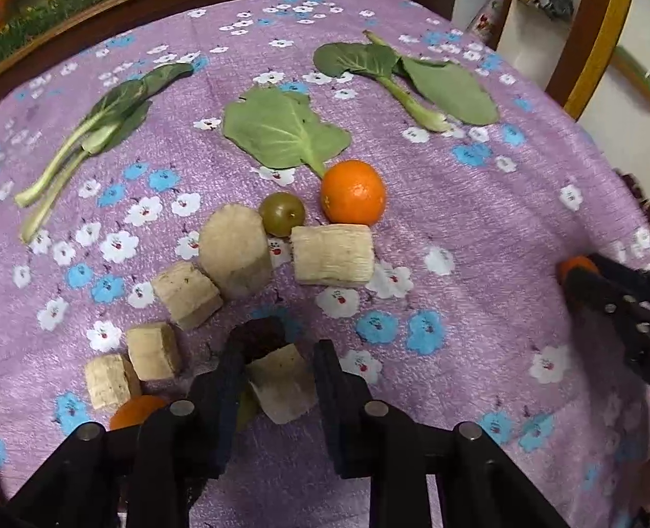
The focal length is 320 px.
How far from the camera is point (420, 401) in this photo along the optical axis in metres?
0.135

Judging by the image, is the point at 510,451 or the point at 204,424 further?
the point at 510,451

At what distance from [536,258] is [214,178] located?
8.56 inches

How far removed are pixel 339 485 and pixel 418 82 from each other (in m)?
0.299

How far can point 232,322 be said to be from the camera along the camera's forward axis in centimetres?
14.6

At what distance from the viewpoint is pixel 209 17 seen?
326 mm

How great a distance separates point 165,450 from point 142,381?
0.290 feet

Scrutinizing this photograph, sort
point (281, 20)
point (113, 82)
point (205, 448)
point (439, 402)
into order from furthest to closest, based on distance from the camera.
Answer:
1. point (281, 20)
2. point (113, 82)
3. point (439, 402)
4. point (205, 448)

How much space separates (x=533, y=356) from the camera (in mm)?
148

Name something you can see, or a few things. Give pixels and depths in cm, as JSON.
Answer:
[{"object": "pale root chunk", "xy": [282, 386], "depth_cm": 11.4}, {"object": "purple tablecloth", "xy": [473, 240], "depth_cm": 17.9}]

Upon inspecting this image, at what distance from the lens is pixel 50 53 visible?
539 mm

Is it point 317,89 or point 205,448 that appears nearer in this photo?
point 205,448

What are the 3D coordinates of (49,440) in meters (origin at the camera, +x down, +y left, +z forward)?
(0.100, 0.147, 0.102)

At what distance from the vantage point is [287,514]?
0.107 meters

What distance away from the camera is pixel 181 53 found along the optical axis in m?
0.274

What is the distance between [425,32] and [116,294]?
1.515 feet

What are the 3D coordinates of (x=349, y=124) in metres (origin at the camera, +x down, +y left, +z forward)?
(-0.102, -0.020, 0.218)

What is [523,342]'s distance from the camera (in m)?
0.151
